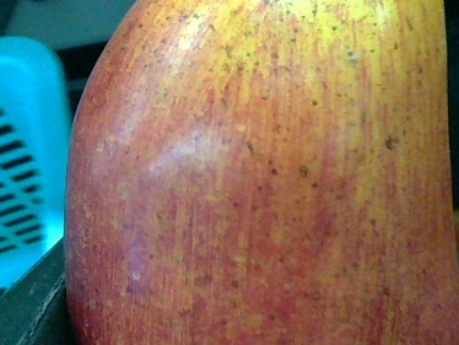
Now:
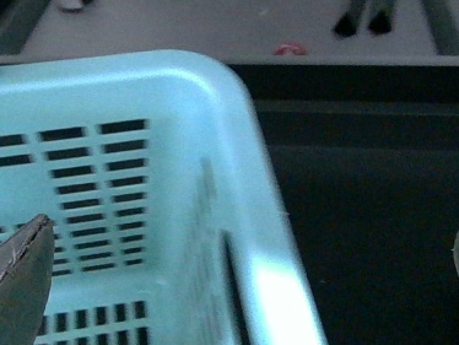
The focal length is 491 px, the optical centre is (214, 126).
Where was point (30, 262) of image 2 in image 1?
on the gripper
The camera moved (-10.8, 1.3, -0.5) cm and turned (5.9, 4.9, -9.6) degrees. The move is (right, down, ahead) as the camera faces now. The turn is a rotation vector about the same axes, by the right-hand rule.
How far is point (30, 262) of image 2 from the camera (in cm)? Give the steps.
Same point in image 1: it moves with the camera, so can't triangulate
Depth ≈ 8.6 cm
